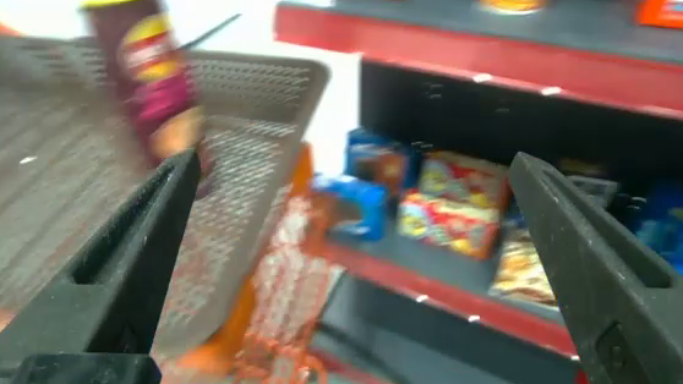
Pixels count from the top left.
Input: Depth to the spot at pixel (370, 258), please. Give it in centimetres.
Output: 71.4cm.
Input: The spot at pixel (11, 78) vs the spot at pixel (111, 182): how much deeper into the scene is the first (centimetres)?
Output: 10.5cm.
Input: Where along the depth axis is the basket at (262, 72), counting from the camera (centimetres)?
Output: 44.5cm.
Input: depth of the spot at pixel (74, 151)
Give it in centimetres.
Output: 44.5cm.
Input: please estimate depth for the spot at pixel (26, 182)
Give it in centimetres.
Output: 41.3cm.
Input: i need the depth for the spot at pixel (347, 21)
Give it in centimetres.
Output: 40.7cm.
